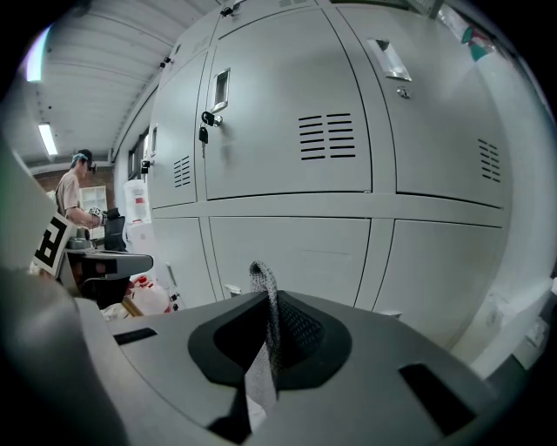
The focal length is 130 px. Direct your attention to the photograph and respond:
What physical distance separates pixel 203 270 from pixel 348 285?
29.5 centimetres

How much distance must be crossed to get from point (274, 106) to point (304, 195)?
5.50 inches

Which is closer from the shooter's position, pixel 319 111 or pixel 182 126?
pixel 319 111

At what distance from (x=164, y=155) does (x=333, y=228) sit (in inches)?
17.14

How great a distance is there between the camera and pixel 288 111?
0.491 feet

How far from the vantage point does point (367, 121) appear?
11.9cm

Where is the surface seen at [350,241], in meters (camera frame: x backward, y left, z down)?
(-0.156, -0.094, 0.022)

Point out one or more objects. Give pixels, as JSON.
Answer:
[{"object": "cloth", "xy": [259, 283]}]

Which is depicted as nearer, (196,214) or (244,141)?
(244,141)

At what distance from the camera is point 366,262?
0.499 feet

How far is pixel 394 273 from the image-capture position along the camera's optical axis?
0.139 meters

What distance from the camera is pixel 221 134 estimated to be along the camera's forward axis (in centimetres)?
19.2

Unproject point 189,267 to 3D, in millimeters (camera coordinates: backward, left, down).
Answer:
(-297, 229, 113)

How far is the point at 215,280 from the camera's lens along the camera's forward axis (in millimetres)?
265

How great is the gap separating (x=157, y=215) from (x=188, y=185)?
0.207 m

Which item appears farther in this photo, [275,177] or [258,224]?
[258,224]

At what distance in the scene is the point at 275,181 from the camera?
0.579 ft

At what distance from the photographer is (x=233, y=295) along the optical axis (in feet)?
0.826
